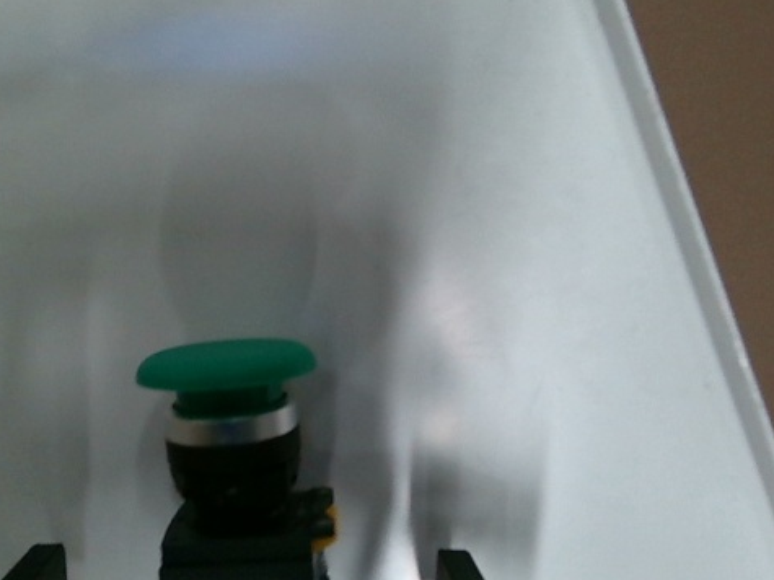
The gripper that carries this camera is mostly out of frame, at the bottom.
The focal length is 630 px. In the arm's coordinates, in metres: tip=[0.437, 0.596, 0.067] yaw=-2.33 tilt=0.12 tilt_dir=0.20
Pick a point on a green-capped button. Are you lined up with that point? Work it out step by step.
Green-capped button: pixel (217, 377)
Where the gripper would land: (257, 564)
Error right in the picture: about -0.002 m
Error up in the picture: about 0.053 m
Picture right, in the arm's axes = (cos(yaw), sin(yaw)) = (cos(-2.33), sin(-2.33)) = (-0.688, -0.725)
Picture up, in the arm's axes = (-sin(yaw), cos(yaw)) = (0.725, -0.688)
Move = error right * picture right + error up * picture up = -0.002 * (-0.688, -0.725) + 0.053 * (0.725, -0.688) = (0.040, -0.035) m
Goal = tip + move = (0.437, 0.596) + (0.040, -0.035) = (0.477, 0.561) m
Length of the move = sqrt(0.040^2 + (-0.035)^2) = 0.053 m
Lined up (within 0.02 m)? 0.053 >= 0.02, so no
